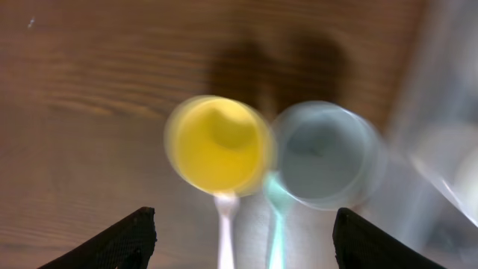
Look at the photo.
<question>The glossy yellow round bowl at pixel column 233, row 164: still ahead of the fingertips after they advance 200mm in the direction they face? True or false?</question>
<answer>False.</answer>
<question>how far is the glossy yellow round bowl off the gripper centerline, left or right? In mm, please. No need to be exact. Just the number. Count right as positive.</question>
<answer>-6</answer>
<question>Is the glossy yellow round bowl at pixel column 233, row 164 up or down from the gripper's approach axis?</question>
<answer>down</answer>
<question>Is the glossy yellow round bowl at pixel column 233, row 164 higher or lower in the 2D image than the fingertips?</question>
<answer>Higher.</answer>
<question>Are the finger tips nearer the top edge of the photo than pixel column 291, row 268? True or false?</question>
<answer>True.</answer>
